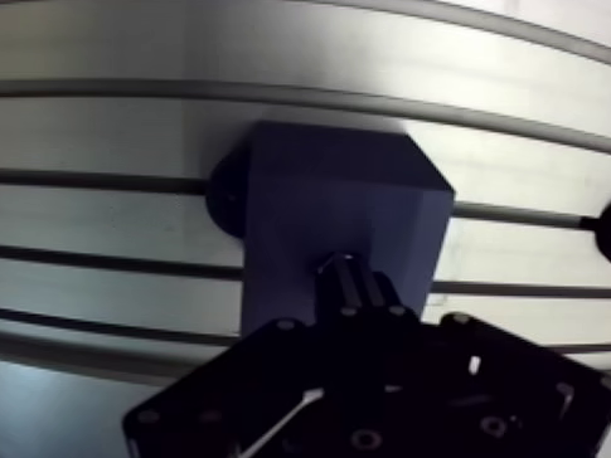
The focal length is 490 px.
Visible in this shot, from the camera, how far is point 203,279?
264mm

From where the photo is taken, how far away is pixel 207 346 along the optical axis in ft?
0.95

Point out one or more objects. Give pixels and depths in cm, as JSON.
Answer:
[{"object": "blue-grey block", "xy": [344, 198], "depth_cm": 16.8}]

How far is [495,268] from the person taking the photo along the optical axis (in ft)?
0.89

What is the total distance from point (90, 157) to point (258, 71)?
9.6 centimetres

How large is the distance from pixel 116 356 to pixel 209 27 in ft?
0.69

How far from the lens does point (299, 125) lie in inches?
8.69

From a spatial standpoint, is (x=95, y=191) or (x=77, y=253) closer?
(x=95, y=191)

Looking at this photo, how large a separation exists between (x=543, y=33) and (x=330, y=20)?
0.369 feet

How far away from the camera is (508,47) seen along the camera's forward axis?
0.690 ft

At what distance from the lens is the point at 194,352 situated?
0.951 ft

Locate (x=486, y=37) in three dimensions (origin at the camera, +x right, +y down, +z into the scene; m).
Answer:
(0.088, -0.091, 0.208)

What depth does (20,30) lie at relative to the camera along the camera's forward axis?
19.2 centimetres

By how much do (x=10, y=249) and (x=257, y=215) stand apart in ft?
0.60

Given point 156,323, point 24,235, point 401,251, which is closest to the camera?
point 401,251

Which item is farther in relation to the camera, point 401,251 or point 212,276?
point 212,276

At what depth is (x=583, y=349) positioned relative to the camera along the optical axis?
31.3 cm

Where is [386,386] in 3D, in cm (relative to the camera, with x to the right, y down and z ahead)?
(1.8, 3.5, 10.3)
